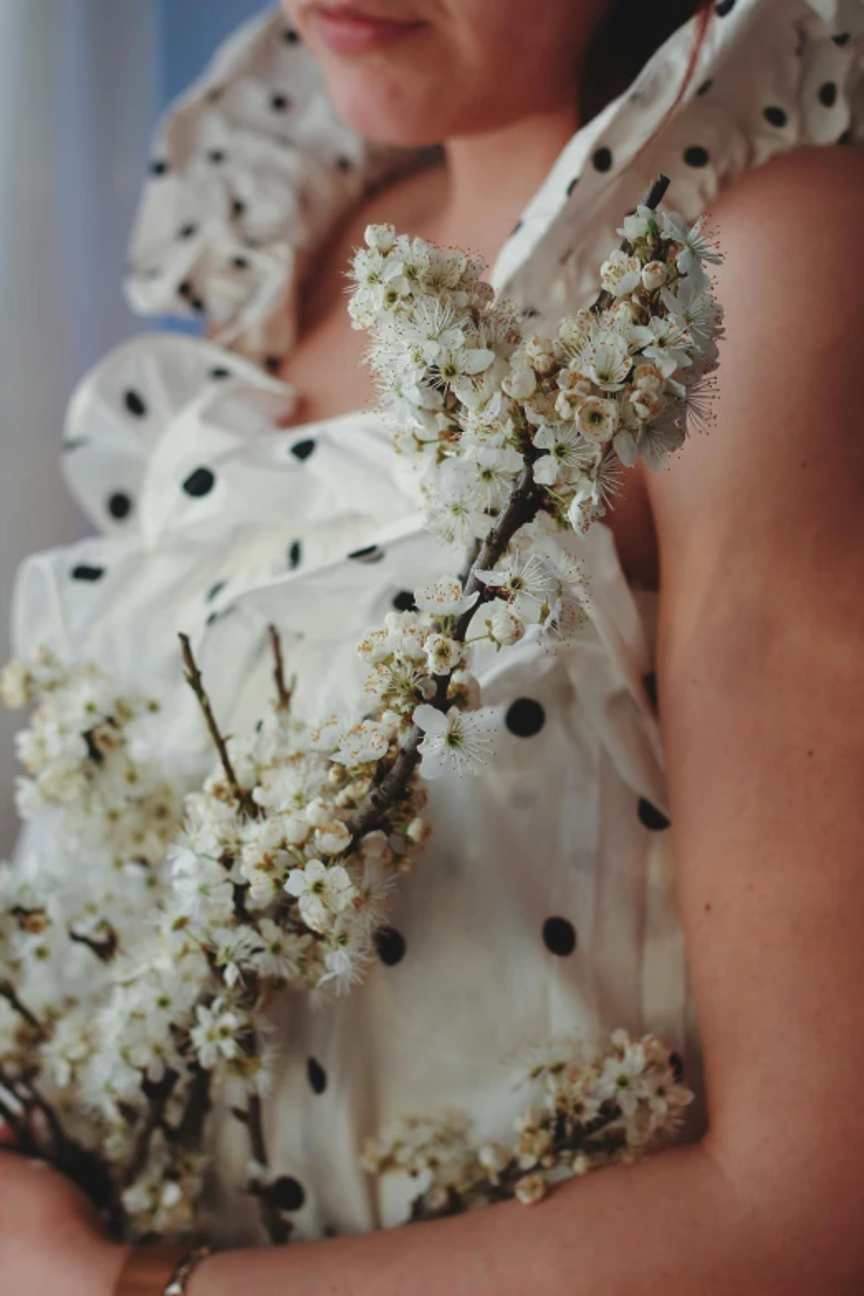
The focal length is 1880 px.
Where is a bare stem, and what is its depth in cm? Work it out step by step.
Pixel: (214, 727)
Edge pixels: (179, 636), (250, 815)
Apparent size = sqrt((250 - 179)^2 + (815 - 636)^2) = 193 px
True size: about 8.3 cm
Depth = focal length * true size / apparent size = 1880 * 8.3 / 193 = 80.8 cm
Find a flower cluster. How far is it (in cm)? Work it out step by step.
Pixel: (537, 378)
Edge pixels: (381, 391), (715, 348)
Apparent size = sqrt((715 - 381)^2 + (391 - 348)^2) = 337 px
True size: about 12.6 cm
Depth = focal length * true size / apparent size = 1880 * 12.6 / 337 = 70.3 cm
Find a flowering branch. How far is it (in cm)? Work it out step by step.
Pixel: (474, 583)
Edge pixels: (360, 836), (662, 176)
Apparent size = sqrt((662 - 360)^2 + (836 - 176)^2) = 726 px
True size: about 28.1 cm
Depth = focal length * true size / apparent size = 1880 * 28.1 / 726 = 72.8 cm
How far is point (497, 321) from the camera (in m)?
0.722
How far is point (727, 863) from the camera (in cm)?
85.2
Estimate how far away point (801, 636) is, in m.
0.844
